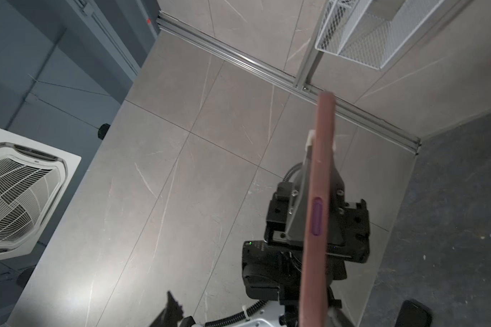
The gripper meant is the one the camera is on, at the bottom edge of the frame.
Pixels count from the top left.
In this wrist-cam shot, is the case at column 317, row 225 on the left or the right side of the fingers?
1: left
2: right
2
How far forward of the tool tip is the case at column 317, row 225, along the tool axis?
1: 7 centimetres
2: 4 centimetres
2
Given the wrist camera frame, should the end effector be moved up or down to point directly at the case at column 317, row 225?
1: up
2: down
1
